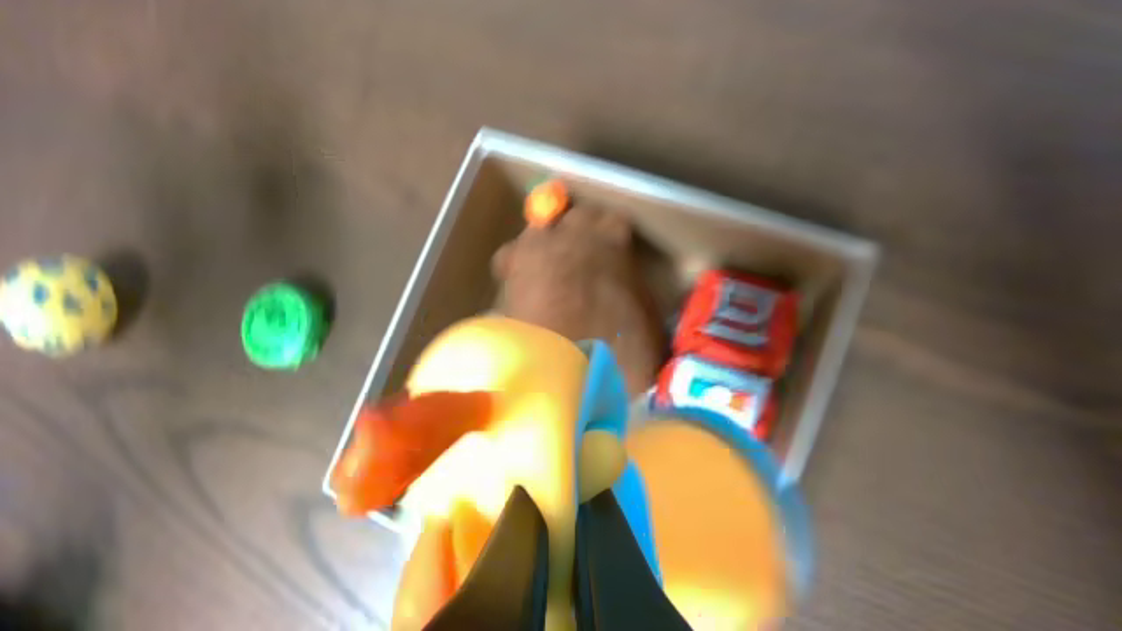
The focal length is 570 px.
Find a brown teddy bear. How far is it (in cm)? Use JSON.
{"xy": [574, 291], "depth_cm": 26.8}
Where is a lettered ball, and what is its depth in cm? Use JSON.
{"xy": [56, 290], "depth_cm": 38.0}
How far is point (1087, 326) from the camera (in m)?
0.292
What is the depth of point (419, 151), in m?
0.398
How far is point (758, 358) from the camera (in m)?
0.262
